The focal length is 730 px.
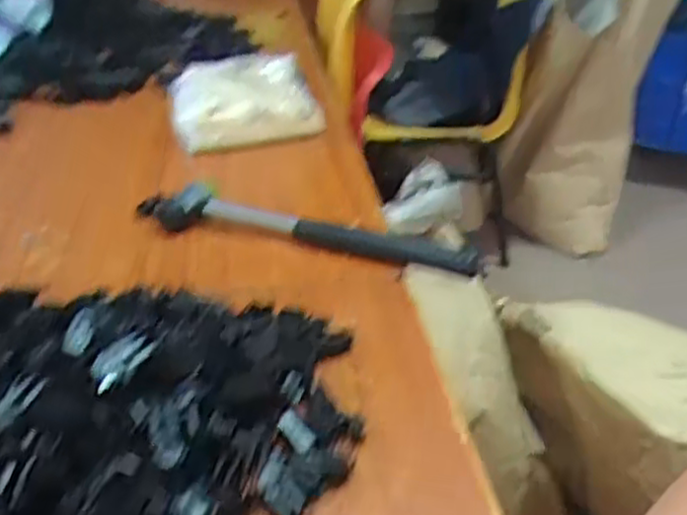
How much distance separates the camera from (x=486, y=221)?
5.991 feet

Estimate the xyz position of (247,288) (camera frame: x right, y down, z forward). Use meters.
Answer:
(-0.064, 0.021, 0.490)

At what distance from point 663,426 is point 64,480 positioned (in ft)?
2.084

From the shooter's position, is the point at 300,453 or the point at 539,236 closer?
the point at 300,453

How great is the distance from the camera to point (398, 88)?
60.32 inches

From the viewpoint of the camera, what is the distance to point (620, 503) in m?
0.808

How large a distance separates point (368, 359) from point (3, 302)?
204 millimetres

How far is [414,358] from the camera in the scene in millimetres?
413

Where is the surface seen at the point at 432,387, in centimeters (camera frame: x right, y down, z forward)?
(4.8, 7.0, 39.4)

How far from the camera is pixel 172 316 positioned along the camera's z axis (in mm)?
388

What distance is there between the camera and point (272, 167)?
25.80 inches

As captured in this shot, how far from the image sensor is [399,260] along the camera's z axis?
49.8cm

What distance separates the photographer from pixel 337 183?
0.663 meters

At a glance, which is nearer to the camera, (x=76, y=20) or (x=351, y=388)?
(x=351, y=388)

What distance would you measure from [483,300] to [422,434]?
0.638 metres

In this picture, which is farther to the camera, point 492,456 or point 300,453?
point 492,456

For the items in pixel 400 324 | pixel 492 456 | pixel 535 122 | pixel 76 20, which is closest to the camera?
pixel 400 324

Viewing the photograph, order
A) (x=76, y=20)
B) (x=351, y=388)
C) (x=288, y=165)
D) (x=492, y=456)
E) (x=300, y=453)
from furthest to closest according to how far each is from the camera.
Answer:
(x=76, y=20), (x=492, y=456), (x=288, y=165), (x=351, y=388), (x=300, y=453)

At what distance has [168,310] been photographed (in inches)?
15.60

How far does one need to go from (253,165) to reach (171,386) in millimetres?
336

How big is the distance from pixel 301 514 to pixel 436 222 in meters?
0.674

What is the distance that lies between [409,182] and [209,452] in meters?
0.741

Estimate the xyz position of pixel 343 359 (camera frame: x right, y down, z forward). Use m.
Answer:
(0.000, 0.056, 0.404)
